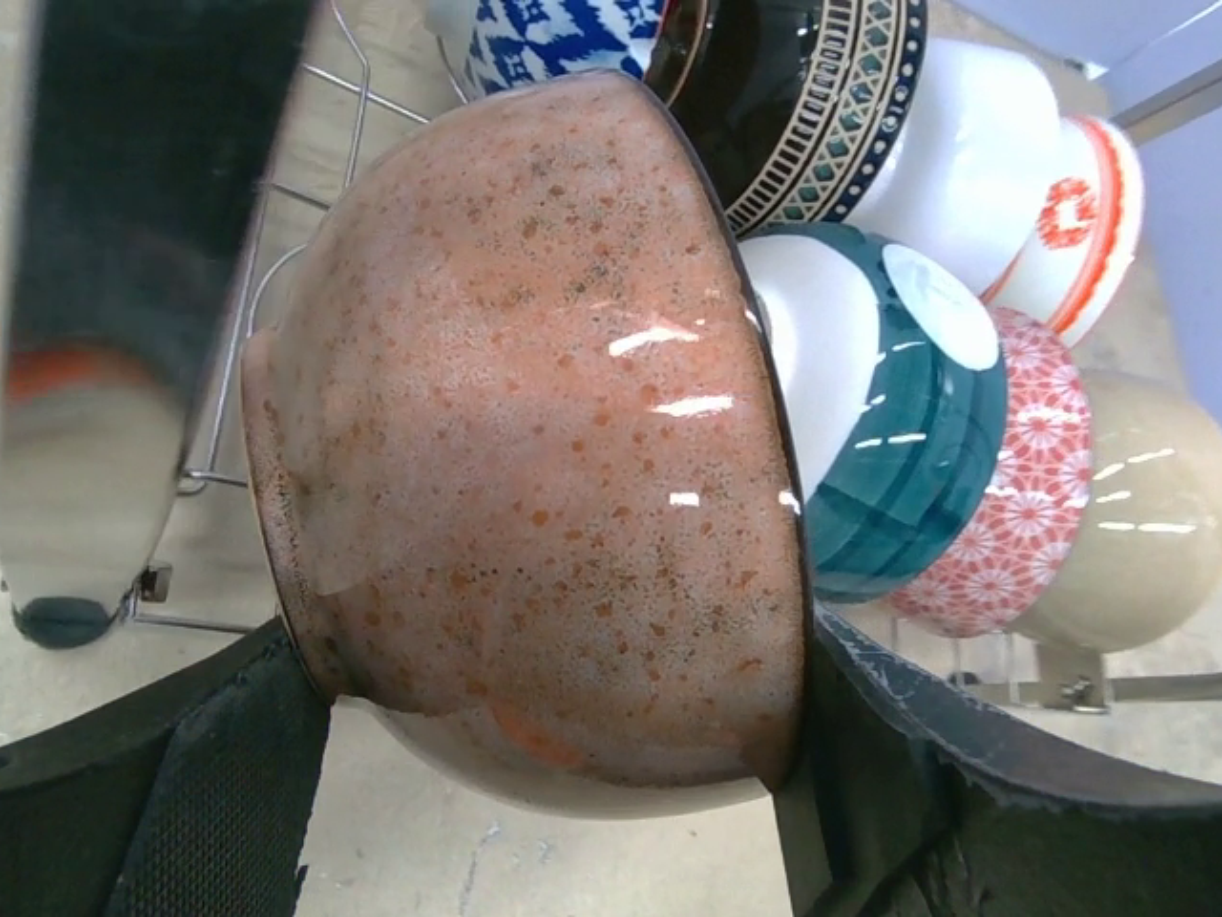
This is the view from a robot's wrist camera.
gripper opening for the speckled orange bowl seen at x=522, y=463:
6.8 centimetres.
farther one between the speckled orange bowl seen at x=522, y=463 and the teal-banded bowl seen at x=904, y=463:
The teal-banded bowl.
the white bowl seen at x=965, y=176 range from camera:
28.4 centimetres.
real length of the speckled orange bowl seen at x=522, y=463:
9.7 centimetres.
